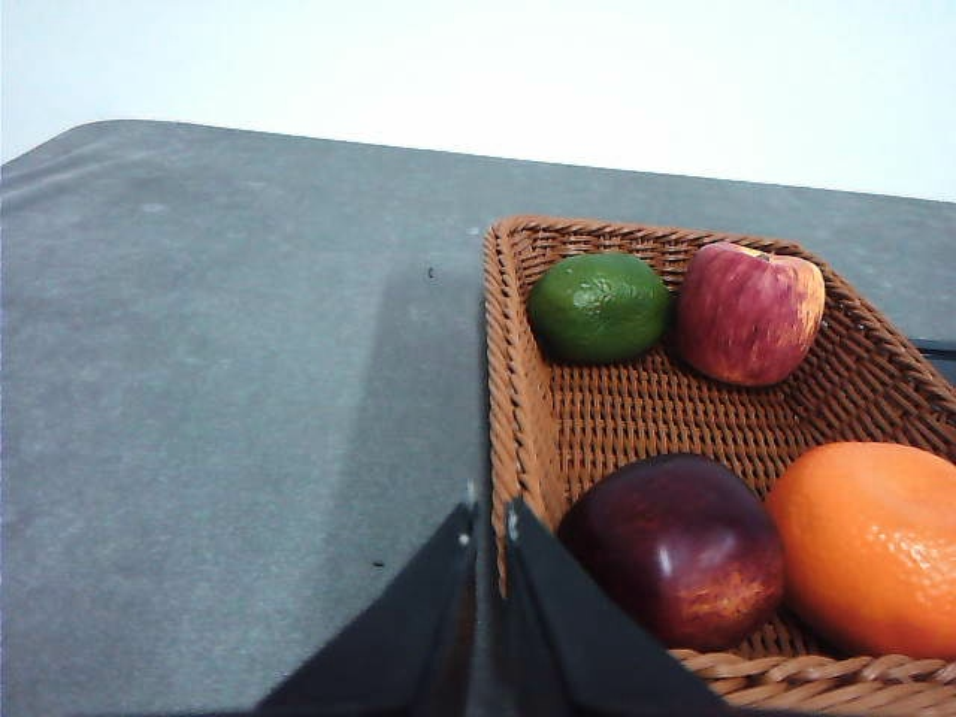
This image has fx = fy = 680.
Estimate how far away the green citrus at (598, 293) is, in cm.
35.5
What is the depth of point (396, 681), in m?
0.07
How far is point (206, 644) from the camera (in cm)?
22.3
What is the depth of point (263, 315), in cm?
39.8
